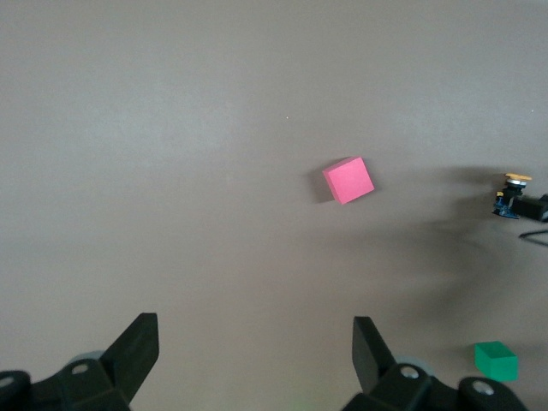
Tell me the distance between the camera and the point at column 226, row 114. 579 mm
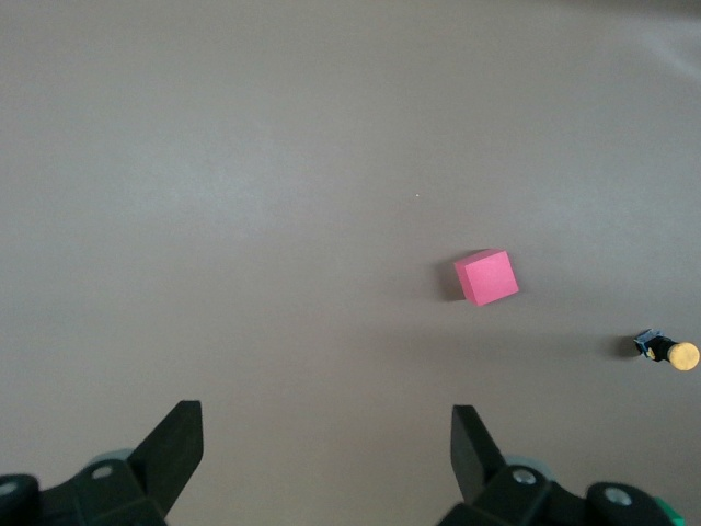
Tell me the distance between the camera and the point at column 366, row 47. 599 mm
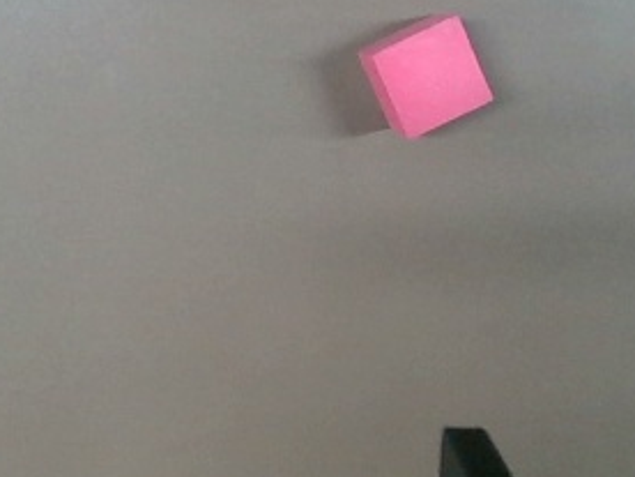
Tell me the distance between the camera and the point at column 141, row 173. 613 mm
